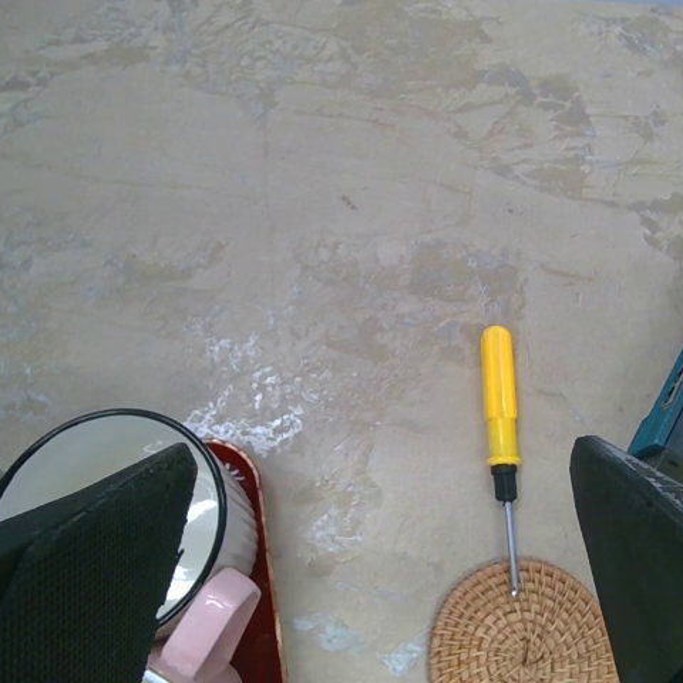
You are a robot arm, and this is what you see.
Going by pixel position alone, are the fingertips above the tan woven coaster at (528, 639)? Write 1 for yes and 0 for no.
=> 1.
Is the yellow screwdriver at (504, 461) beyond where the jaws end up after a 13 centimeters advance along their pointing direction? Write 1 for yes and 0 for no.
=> 0
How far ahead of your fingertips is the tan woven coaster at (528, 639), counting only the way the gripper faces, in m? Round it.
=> Approximately 0.02 meters.
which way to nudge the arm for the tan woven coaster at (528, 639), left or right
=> Right.
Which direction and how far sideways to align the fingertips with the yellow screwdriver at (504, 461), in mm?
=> 54 millimeters to the right.
